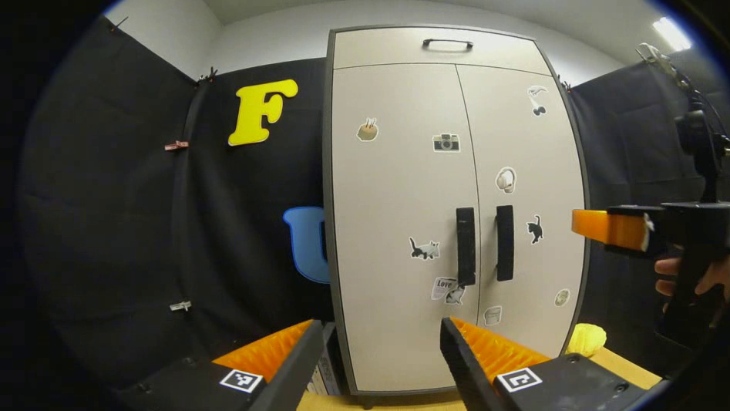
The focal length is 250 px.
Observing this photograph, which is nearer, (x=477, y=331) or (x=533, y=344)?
(x=477, y=331)

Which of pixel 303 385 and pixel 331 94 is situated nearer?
pixel 303 385

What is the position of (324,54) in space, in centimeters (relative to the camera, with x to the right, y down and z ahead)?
(-19.9, -75.8, 90.7)

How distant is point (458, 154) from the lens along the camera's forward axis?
417 mm

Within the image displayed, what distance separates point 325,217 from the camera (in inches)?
17.16

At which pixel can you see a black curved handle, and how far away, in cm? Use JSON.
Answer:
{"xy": [447, 43], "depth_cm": 42.8}

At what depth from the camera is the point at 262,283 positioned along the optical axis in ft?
2.820

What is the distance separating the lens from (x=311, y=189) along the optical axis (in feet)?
2.858

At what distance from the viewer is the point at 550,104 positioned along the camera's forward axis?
1.286 feet

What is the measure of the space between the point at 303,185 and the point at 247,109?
0.445 metres

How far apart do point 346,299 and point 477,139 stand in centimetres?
41.4

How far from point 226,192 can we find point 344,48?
2.322ft

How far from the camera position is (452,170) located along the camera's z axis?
0.418 meters

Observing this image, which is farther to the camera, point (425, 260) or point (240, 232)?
point (240, 232)

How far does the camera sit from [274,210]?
867 millimetres

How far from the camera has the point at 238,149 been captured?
865 millimetres

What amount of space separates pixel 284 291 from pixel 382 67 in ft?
2.900

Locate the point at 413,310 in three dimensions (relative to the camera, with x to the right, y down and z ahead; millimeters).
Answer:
(86, 221, 420)
